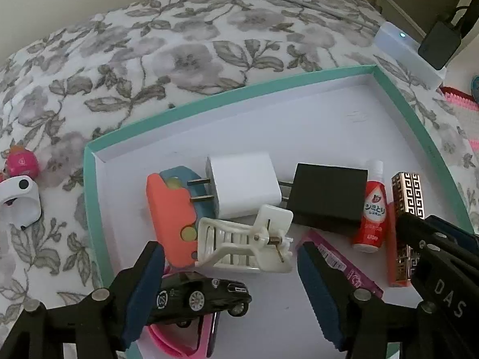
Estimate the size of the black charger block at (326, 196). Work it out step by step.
True size ≈ 4.3 cm
Edges: (320, 229), (333, 166)
Size in pixels = √((333 − 320)² + (229 − 166)²) = 64 px
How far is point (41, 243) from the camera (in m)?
0.174
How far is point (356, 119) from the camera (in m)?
0.212
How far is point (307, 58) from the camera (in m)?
0.244
